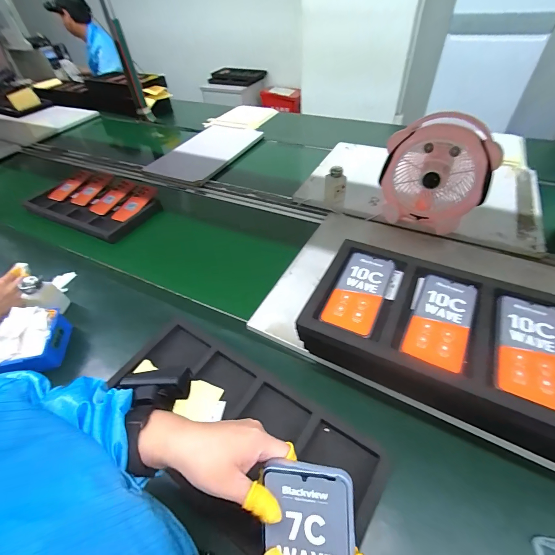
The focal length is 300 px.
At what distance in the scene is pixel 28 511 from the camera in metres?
0.17

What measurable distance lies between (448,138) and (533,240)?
0.35m

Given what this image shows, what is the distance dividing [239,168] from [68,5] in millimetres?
1622

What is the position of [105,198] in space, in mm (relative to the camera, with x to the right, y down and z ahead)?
(-606, -279, 1044)

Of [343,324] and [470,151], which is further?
[470,151]

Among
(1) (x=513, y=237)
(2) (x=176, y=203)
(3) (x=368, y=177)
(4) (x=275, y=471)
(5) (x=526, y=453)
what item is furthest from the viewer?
(3) (x=368, y=177)

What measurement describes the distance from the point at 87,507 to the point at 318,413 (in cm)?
37.0

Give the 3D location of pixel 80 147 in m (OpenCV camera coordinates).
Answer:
(-0.963, -0.636, 1.450)

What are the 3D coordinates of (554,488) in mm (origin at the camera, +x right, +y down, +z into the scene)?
(400, 305, 429)

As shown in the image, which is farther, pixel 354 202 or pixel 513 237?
pixel 354 202

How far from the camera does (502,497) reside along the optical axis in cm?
42.6

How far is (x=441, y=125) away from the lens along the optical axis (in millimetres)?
668

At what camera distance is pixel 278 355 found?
1.969ft

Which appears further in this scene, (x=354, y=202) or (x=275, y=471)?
(x=354, y=202)

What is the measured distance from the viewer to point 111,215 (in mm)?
986

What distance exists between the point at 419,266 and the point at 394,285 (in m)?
0.06

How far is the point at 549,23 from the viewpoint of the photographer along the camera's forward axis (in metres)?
1.50

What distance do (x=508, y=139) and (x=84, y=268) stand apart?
1673mm

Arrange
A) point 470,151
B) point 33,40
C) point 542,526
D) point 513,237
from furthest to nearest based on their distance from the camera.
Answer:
point 33,40, point 513,237, point 470,151, point 542,526

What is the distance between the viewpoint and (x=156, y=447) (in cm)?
26.8

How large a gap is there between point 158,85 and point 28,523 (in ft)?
6.25

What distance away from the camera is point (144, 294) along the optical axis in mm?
739

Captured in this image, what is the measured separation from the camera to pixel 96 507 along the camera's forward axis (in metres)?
0.20
